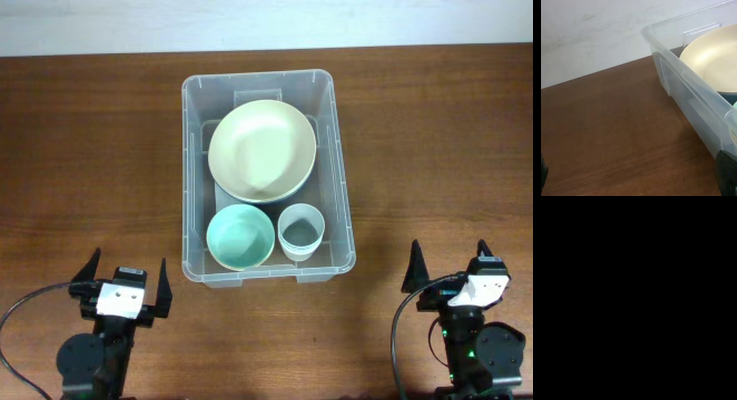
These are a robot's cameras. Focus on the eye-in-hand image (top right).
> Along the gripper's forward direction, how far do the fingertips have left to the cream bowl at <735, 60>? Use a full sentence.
Only counting the approach direction, the cream bowl at <735, 60> is forward of the fingertip plane by 299 mm.
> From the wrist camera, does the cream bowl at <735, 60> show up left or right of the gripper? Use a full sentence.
With respect to the fingers, the cream bowl at <735, 60> is located on the right.
